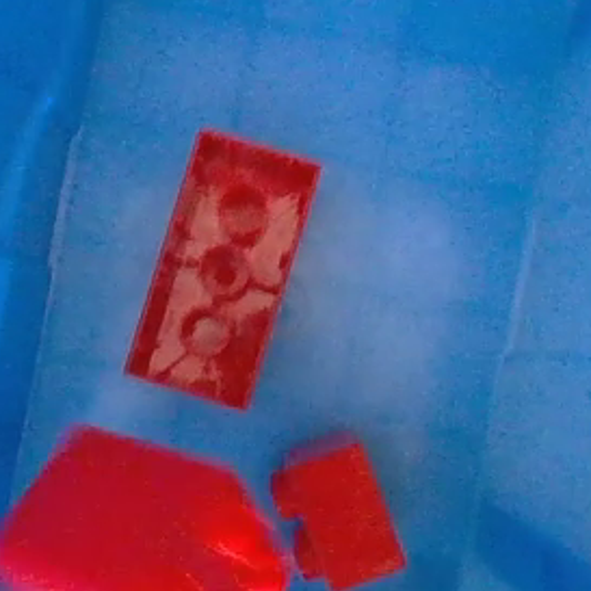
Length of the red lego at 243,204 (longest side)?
60 millimeters.
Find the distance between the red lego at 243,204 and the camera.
202 millimeters.
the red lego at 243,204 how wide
31 millimeters.
